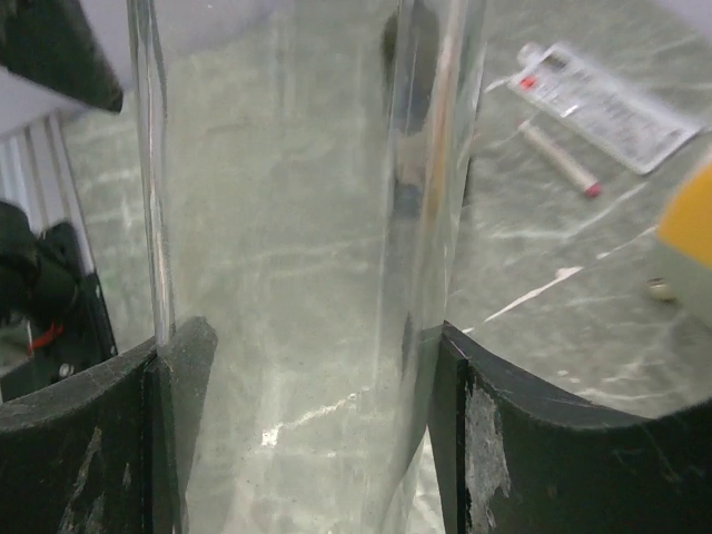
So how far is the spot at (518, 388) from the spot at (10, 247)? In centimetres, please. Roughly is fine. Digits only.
45
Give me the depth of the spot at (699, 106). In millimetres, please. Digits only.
495
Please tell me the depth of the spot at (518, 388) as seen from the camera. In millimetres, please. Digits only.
87
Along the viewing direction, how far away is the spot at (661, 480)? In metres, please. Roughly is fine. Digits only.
0.04
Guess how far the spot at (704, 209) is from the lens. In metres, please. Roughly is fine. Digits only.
0.30
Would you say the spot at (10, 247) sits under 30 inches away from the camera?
yes
